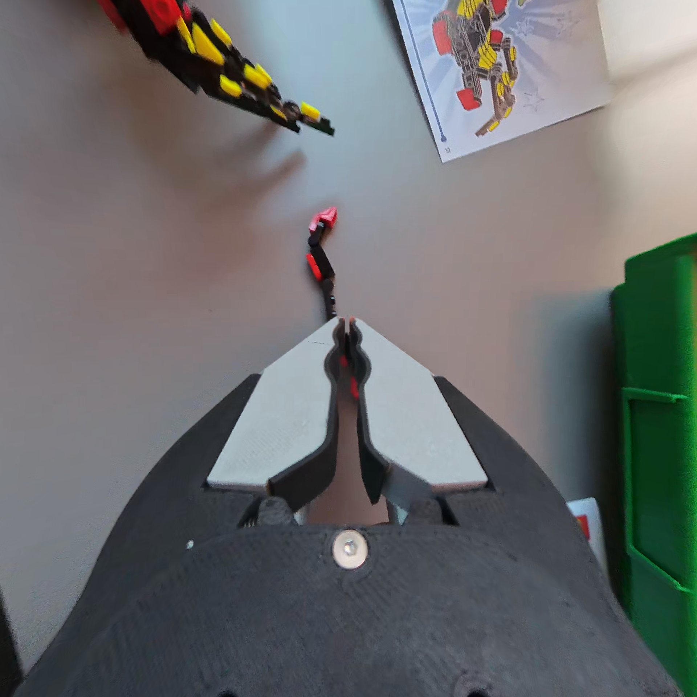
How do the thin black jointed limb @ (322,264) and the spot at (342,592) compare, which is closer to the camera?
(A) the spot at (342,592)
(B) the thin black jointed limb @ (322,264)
A

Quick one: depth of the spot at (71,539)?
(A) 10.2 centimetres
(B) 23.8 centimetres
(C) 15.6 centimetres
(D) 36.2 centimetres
C

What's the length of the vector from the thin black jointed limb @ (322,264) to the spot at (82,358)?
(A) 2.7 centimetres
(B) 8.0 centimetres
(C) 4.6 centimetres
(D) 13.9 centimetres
D

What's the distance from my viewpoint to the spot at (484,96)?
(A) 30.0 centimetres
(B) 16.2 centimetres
B

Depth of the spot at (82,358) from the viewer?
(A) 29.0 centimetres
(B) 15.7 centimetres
B

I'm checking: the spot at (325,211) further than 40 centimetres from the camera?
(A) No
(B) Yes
A

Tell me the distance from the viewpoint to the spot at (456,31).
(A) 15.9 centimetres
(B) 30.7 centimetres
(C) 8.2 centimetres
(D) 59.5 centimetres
A

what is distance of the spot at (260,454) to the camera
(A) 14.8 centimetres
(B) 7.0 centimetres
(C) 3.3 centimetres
B

